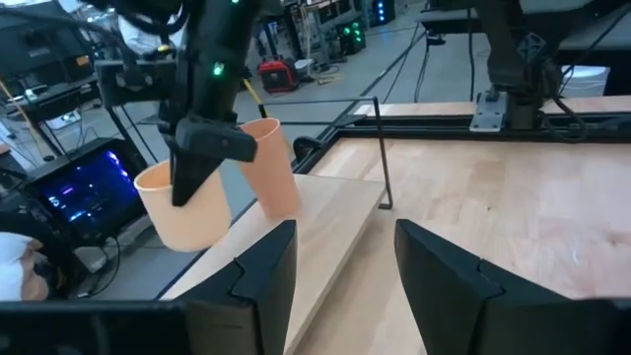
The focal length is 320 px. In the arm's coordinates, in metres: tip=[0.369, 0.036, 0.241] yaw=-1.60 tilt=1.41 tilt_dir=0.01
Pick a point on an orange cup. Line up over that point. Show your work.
Orange cup: pixel (185, 209)
Going straight down, the gripper lands: below the image
Error right in the image ≈ -0.161 m
Error up in the image ≈ 0.172 m
Image right, in the arm's axes = (cos(yaw), sin(yaw)) = (cos(-1.60), sin(-1.60)) = (-0.029, -1.000)
Image up, in the arm's axes = (-sin(yaw), cos(yaw)) = (1.000, -0.029)
Move = error right × image right + error up × image up = -0.161 × (-0.029, -1.000) + 0.172 × (1.000, -0.029) = (0.177, 0.156) m
Goal = tip + move = (0.369, 0.036) + (0.177, 0.156) = (0.546, 0.192) m
Distance to move = √(0.177² + 0.156²) = 0.236 m
Already lined up (within 0.02 m)? 0.236 ≥ 0.02, so no
